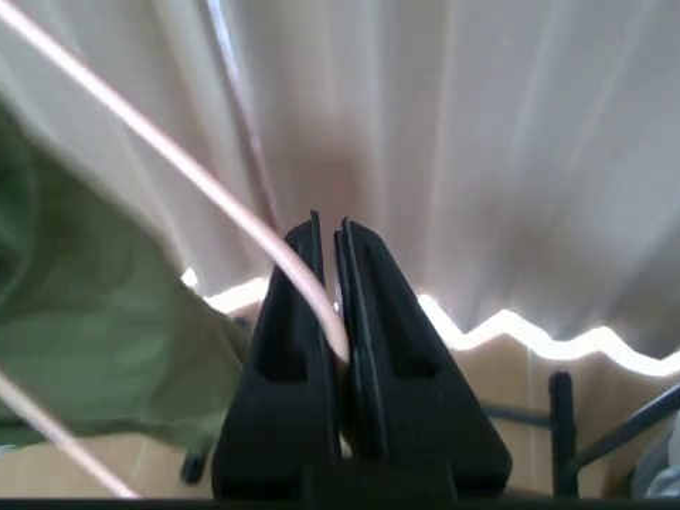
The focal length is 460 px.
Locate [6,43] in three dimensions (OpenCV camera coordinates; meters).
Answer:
(-0.443, -0.282, 0.564)

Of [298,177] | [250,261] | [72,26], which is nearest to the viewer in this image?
[72,26]

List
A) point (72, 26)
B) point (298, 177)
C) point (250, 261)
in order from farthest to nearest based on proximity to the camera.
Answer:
point (250, 261)
point (298, 177)
point (72, 26)

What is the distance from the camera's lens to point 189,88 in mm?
606

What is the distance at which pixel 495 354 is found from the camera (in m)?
1.009

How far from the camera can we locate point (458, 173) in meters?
0.737

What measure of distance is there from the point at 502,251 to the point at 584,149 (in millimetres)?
266

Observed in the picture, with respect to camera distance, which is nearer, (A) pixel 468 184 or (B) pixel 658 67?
(B) pixel 658 67

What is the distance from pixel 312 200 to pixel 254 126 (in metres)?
0.182

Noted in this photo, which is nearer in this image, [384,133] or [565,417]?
[384,133]

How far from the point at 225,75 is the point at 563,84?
1.367 ft

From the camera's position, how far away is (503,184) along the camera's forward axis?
2.424 feet

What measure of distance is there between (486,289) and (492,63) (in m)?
0.537

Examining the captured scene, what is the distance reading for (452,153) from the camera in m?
0.702

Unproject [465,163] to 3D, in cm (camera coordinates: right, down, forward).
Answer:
(18.7, -13.8, 71.7)

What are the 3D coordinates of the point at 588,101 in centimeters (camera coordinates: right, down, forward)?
(30.6, -19.1, 59.9)

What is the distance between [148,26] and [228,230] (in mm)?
413

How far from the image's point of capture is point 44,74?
0.619 m

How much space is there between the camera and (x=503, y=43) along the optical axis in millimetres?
550

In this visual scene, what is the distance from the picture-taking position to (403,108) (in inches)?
23.69

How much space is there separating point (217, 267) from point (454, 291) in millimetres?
516

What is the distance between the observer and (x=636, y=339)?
0.932 metres
